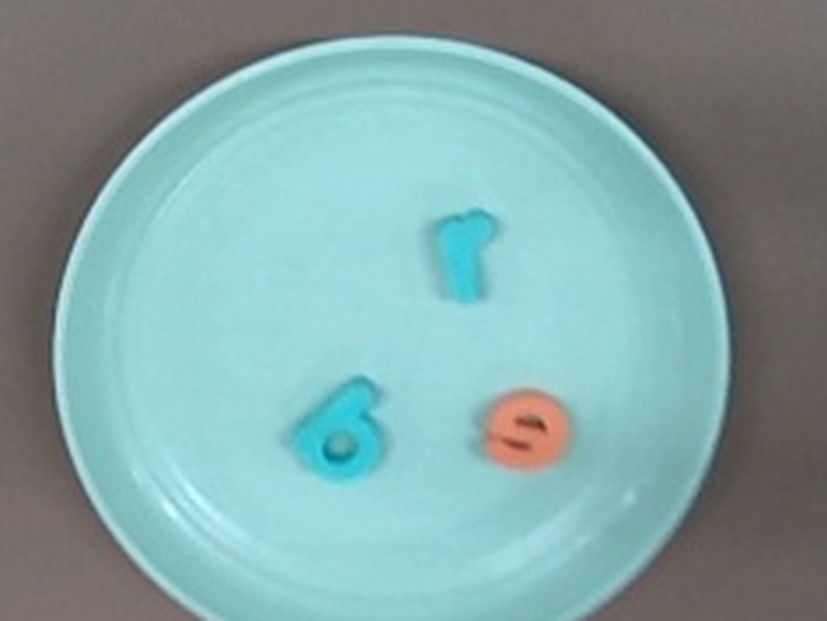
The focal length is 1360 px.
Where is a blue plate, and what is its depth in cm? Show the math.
Location: (284, 252)
Edges: (57, 355), (727, 355)
Size in the image = 727 − 57 = 670 px
True size ≈ 19.6 cm
Distance = focal length × true size / size in the image = 1360 × 19.6 / 670 = 39.8 cm
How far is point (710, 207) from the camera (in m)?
0.40
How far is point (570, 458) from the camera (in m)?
0.43
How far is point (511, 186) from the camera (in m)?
0.39
